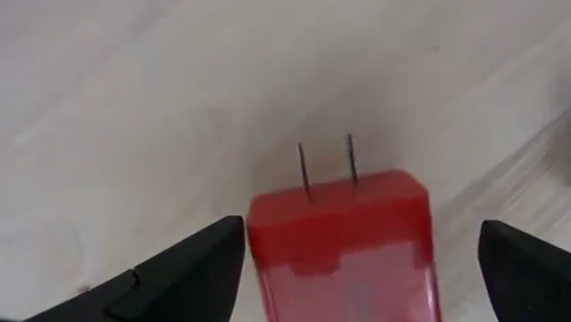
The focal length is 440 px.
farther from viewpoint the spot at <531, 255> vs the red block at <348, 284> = red block at <348, 284>
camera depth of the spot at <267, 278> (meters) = 0.108
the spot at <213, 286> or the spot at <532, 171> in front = spot at <213, 286>
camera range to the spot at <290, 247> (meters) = 0.106
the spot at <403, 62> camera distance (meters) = 0.123
